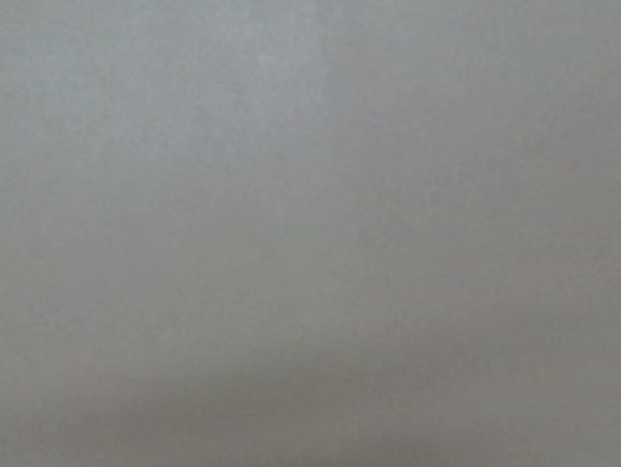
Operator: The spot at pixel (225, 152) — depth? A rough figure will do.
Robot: 23 inches
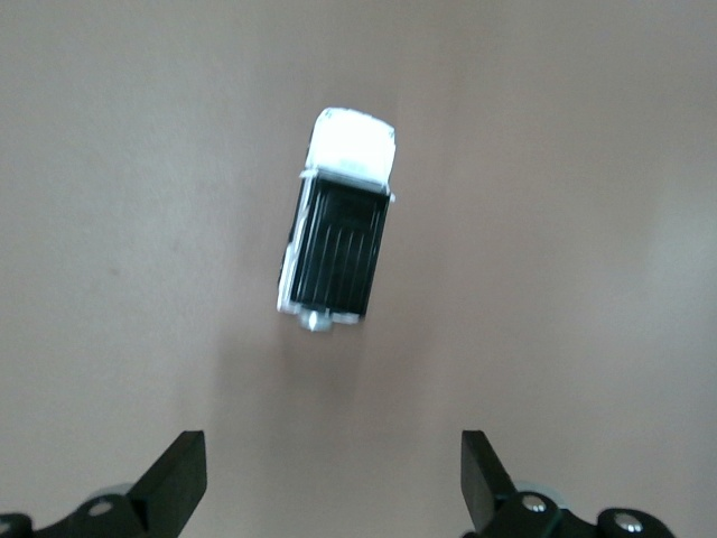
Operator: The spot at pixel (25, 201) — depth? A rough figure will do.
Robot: 9 inches
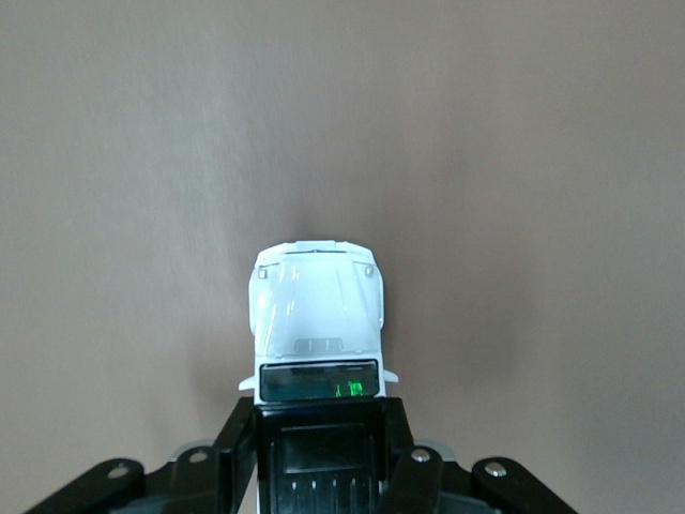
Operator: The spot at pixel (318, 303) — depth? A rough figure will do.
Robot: 6 inches
